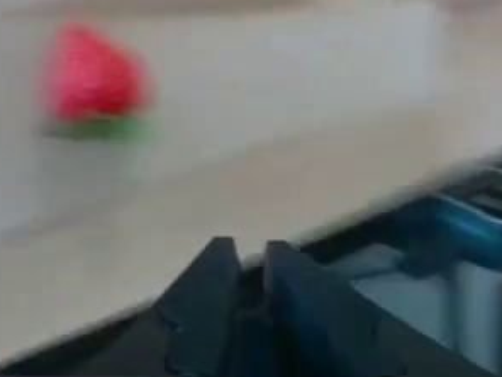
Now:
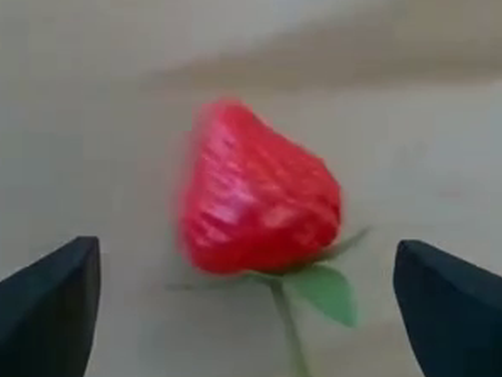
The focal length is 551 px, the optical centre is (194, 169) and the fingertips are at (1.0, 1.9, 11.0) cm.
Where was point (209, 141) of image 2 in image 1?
[58, 47]
